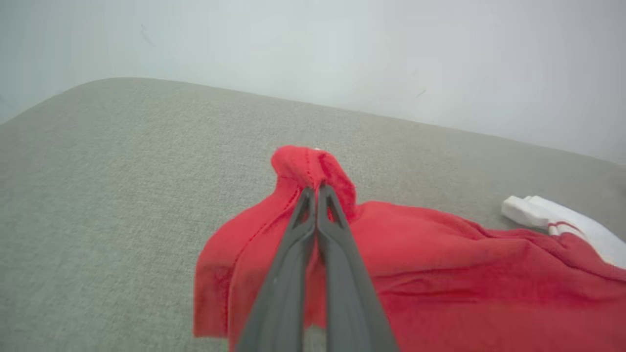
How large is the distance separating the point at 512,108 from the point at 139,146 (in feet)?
2.301

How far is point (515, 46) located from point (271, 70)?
487mm

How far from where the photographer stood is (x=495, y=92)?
49.6cm

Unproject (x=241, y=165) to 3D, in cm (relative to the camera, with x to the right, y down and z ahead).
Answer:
(-6.9, -1.9, 22.6)

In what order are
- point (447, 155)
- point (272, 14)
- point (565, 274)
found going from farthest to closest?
1. point (272, 14)
2. point (447, 155)
3. point (565, 274)

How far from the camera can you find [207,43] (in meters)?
0.465

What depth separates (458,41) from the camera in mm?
441

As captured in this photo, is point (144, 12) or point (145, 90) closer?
point (145, 90)

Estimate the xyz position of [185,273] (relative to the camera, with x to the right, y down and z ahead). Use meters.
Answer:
(-0.084, 0.058, 0.151)

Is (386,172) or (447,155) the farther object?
(447,155)

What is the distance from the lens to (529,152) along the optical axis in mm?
359

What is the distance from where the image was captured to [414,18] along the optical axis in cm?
42.2

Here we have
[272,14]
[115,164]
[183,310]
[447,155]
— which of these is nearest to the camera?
[183,310]

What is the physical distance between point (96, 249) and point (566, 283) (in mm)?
331

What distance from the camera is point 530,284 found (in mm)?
159

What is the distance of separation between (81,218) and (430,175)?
320 millimetres

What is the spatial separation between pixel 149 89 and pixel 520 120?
2.469 ft

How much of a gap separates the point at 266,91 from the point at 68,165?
1.287 ft

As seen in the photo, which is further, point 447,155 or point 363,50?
point 363,50

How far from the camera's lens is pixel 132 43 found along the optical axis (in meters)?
0.468

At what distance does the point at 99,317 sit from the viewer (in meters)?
0.128

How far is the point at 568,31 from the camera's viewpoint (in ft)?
1.344

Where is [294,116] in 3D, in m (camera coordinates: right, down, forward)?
(-0.026, -0.096, 0.324)
